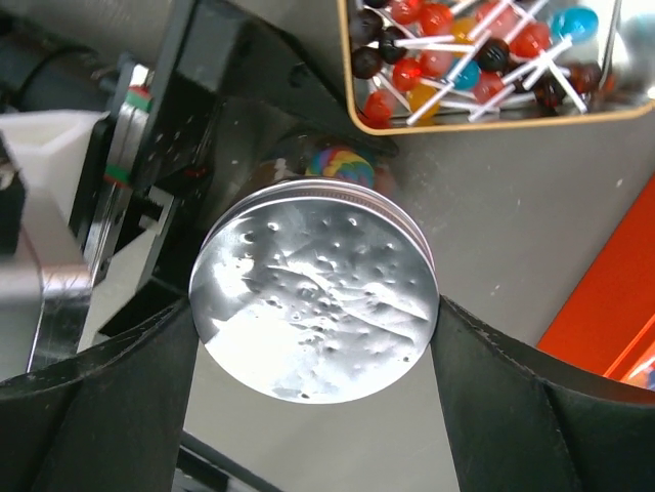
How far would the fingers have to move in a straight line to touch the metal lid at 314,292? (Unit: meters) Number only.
0.019
